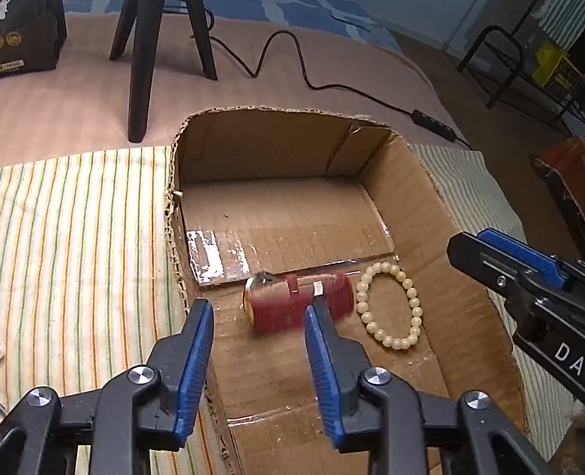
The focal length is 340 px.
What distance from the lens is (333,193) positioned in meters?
0.270

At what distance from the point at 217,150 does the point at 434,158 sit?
0.261 m

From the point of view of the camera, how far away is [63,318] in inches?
6.29

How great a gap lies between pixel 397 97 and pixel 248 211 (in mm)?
307

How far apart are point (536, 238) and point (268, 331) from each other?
123.1cm

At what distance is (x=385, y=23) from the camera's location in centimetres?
152.8

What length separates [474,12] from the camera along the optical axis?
1.472m

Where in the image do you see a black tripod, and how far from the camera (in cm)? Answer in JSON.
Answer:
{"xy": [150, 12], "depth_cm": 19.4}

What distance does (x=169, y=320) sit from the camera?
18.3 centimetres

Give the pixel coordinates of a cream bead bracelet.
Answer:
[390, 304]

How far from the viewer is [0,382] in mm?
125

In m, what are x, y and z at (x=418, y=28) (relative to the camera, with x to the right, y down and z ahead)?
(0.740, -1.153, 1.572)

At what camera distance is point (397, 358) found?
0.707ft

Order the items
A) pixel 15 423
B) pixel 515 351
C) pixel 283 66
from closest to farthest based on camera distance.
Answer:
1. pixel 15 423
2. pixel 515 351
3. pixel 283 66

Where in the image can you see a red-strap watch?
[298,304]

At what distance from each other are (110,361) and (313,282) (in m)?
0.120

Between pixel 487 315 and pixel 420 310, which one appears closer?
pixel 487 315

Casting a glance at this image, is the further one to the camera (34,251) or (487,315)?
(487,315)

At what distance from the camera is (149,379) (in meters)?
0.071

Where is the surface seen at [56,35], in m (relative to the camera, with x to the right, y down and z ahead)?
(-0.232, -0.203, 0.237)

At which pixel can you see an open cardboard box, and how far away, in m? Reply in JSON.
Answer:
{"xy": [423, 185], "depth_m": 0.235}
